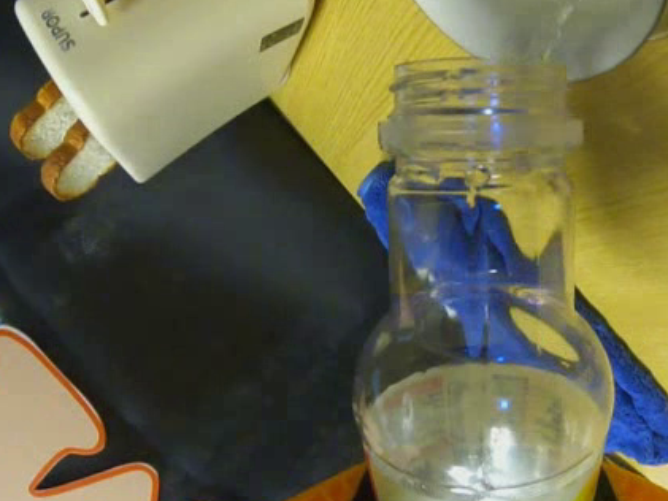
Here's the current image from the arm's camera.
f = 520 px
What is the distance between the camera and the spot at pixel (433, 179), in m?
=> About 0.090 m.
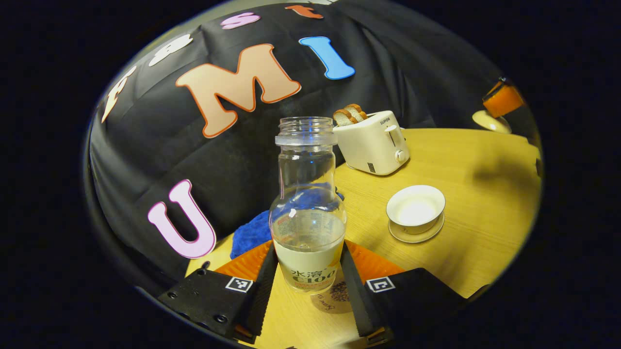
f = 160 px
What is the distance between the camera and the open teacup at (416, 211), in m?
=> About 0.195 m.
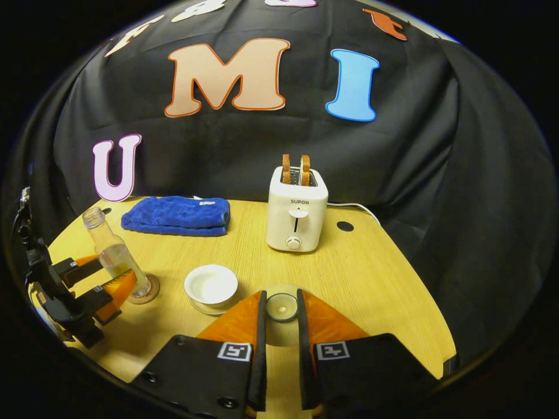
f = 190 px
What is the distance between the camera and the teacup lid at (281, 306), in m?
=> About 0.122 m.
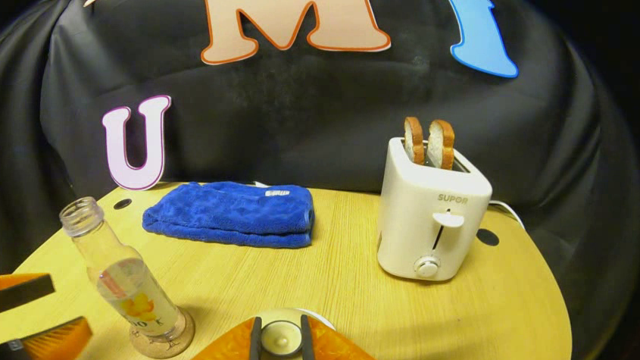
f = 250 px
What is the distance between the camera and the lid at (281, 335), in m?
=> About 0.110 m.
